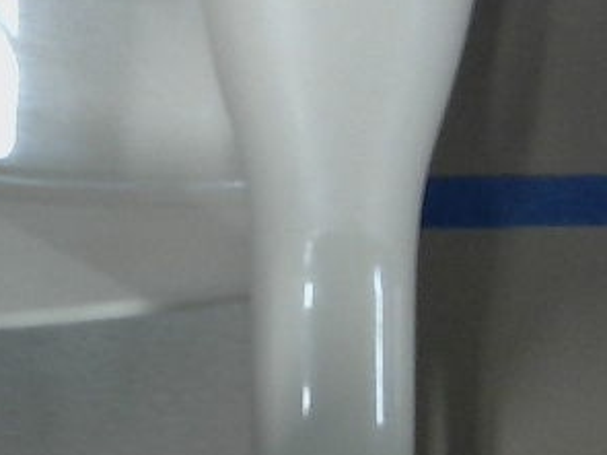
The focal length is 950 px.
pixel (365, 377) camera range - 12.8 centimetres
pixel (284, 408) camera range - 12.9 centimetres
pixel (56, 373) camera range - 20.4 centimetres
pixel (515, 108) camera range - 17.9 centimetres
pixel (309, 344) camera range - 12.7 centimetres
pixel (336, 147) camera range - 12.4 centimetres
